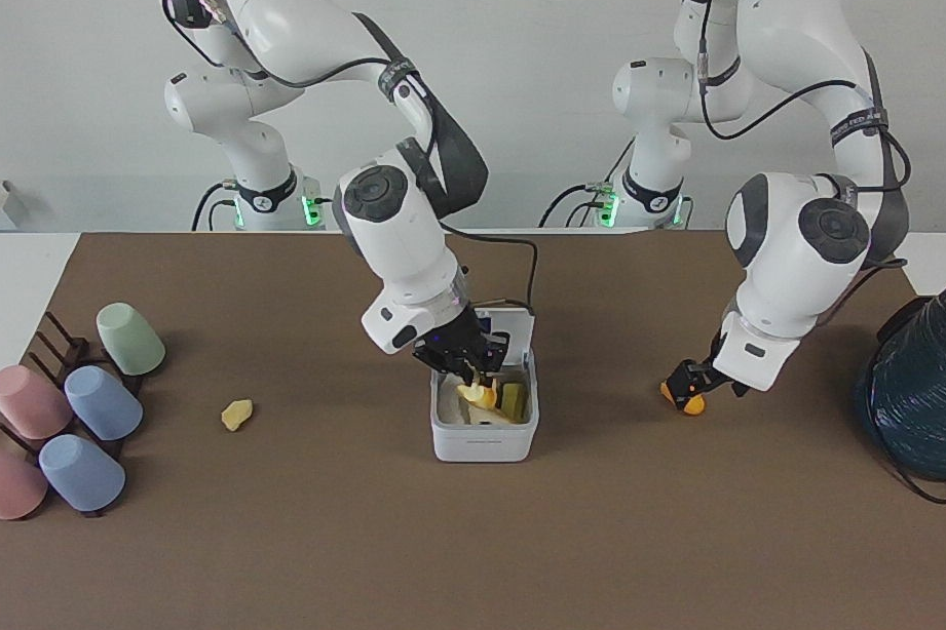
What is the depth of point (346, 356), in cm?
106.4
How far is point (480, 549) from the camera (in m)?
0.88
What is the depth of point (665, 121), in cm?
115.8
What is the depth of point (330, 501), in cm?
91.4
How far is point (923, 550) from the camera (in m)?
0.90
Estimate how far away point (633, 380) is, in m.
1.05
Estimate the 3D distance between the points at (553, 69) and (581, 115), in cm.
16.7
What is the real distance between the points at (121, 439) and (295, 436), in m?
0.26
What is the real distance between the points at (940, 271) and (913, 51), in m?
0.80
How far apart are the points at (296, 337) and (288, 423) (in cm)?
16.8
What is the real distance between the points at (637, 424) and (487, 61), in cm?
108.9
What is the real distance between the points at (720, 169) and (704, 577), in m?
1.46
